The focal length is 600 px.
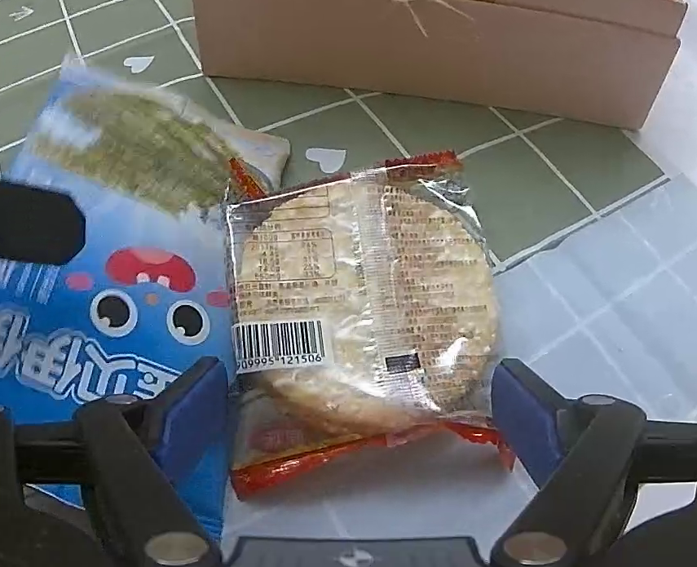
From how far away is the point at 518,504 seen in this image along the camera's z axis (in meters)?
0.158

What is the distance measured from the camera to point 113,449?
0.078 metres

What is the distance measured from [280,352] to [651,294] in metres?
0.133

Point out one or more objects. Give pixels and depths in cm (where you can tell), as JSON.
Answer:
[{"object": "clear-wrapped round rice cracker", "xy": [365, 296]}, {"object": "open pink box", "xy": [429, 33], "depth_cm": 21.9}]

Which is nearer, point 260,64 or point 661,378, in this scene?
point 661,378

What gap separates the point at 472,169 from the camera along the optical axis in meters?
0.224

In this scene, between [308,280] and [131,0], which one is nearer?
[308,280]

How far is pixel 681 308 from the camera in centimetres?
19.5

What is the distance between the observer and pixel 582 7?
19.9 cm

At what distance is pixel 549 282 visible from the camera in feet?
0.652

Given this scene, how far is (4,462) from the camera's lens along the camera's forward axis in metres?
0.069

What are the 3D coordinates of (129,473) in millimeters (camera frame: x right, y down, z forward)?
(-28, 25, 73)

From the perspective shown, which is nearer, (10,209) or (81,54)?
(10,209)

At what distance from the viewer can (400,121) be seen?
23.6 cm

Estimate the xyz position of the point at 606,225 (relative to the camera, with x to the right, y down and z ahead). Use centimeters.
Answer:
(9.6, -2.0, 21.3)

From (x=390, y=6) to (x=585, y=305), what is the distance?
5.09 inches

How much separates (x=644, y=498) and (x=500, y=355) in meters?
0.063

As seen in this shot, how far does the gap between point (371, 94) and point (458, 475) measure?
157mm
